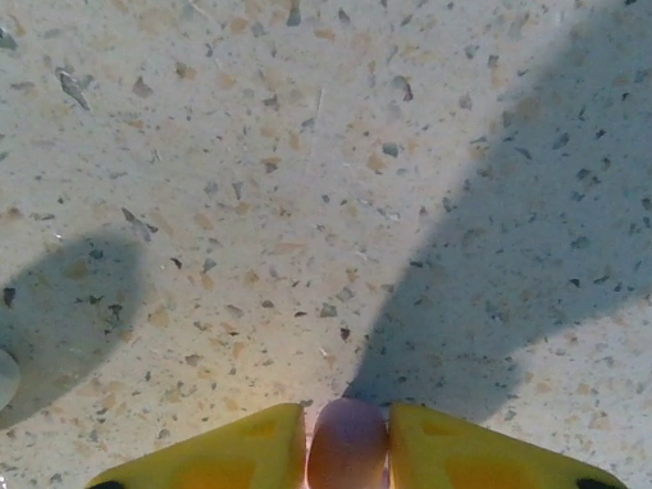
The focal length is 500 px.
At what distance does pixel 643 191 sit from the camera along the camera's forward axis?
95 millimetres

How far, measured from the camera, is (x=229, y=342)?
9.4cm

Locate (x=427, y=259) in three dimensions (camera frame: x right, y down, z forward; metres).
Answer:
(0.019, 0.003, 0.094)

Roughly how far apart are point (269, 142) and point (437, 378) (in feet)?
0.186

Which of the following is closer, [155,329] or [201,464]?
[201,464]

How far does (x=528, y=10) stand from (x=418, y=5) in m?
0.019

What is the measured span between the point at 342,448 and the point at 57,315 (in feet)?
0.184

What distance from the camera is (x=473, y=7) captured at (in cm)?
8.3

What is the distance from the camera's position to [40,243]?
86 mm

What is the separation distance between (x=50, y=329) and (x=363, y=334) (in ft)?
0.186

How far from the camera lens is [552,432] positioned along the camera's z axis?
4.22 inches

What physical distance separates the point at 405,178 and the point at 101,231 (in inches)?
2.11

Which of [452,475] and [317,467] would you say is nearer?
[452,475]

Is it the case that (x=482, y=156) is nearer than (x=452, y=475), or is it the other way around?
(x=452, y=475)

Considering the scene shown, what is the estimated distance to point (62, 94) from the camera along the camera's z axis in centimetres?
8.0

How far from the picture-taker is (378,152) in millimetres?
88

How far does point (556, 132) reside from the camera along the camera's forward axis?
0.090 meters

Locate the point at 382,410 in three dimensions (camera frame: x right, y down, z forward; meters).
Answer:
(0.011, 0.034, 0.101)

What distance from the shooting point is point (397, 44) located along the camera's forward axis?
83 mm

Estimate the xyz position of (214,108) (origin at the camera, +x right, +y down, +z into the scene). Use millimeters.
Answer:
(-18, -23, 83)
